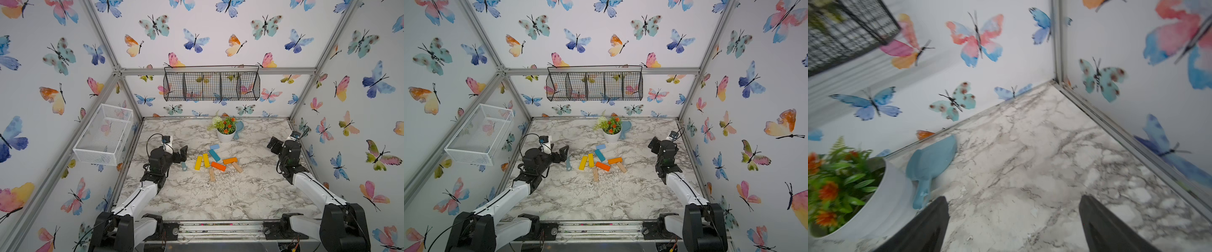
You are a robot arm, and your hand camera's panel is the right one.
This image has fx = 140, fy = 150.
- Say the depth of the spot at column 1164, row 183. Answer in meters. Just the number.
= 0.234
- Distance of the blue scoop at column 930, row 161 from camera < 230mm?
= no
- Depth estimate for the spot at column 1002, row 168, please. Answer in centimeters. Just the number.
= 33.1
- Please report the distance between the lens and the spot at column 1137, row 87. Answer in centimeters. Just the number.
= 28.4
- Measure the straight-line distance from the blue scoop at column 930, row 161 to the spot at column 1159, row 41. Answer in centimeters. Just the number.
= 54.5
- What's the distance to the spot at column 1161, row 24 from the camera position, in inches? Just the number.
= 8.3
